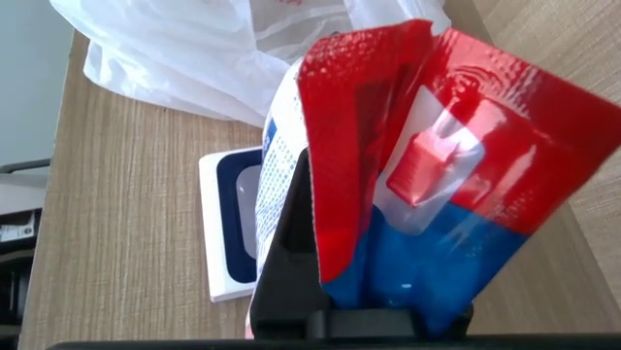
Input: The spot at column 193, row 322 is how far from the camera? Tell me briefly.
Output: I'd estimate 8.4 inches.
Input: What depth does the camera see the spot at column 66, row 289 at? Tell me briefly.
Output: That's 8.0 inches.
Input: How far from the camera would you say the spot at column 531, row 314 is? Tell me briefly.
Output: That's 10.8 inches.
